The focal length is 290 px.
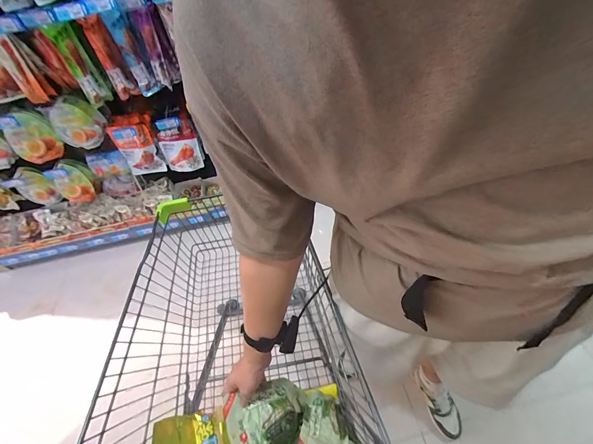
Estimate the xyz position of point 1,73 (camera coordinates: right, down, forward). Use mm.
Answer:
(-1006, -507, 995)

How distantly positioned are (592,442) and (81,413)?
270.4 centimetres

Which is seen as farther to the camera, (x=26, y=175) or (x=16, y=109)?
(x=26, y=175)

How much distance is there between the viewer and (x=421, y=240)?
30.5 centimetres

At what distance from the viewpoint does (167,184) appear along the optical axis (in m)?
1.601

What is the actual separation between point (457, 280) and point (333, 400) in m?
0.630

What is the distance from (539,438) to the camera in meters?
1.159

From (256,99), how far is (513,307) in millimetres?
356

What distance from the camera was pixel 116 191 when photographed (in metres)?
1.533

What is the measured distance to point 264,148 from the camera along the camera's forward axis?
0.264m

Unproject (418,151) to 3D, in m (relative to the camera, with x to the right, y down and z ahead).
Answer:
(0.093, -0.053, 0.222)

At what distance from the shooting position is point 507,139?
0.200 metres

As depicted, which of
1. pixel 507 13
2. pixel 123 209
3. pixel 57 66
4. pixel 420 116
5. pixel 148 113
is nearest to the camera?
pixel 507 13

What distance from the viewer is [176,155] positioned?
144.4 cm

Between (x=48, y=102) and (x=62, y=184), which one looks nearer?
(x=48, y=102)

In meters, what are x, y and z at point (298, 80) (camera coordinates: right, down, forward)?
(0.002, -0.102, 0.210)

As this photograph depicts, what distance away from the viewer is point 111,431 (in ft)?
1.772

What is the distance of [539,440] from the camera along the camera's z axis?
3.798 ft

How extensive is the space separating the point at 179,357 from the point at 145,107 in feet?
3.431

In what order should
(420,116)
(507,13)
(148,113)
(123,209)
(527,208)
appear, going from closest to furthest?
(507,13) < (420,116) < (527,208) < (148,113) < (123,209)

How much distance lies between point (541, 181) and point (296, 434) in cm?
78.4

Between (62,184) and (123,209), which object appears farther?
(123,209)

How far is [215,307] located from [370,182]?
0.898 m
